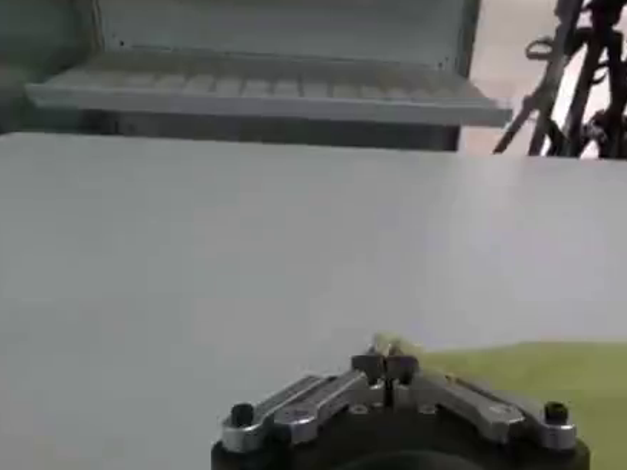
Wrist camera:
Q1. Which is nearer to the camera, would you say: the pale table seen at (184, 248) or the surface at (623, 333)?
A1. the surface at (623, 333)

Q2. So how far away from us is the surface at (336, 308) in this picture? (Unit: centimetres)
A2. 26.9 cm

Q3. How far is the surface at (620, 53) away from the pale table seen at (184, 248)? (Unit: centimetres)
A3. 108.0 cm

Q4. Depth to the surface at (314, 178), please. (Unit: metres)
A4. 0.430 m

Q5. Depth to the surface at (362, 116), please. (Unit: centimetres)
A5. 93.3 cm

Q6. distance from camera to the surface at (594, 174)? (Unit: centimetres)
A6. 47.7 cm

